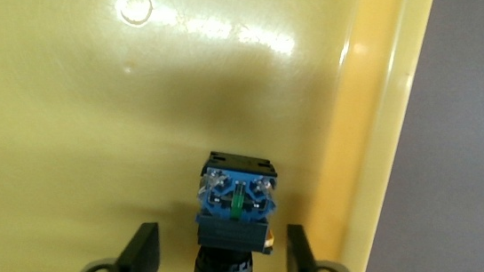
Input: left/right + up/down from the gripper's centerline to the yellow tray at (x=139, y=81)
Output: Left 1.7 inches, then up 3.0 inches.
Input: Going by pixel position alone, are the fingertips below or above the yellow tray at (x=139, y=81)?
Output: Below.
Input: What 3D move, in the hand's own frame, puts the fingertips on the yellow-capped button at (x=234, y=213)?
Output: Right 0.2 inches, then up 0.6 inches, then back 0.0 inches.
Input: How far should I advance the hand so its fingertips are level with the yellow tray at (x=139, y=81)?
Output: 0.7 inches.
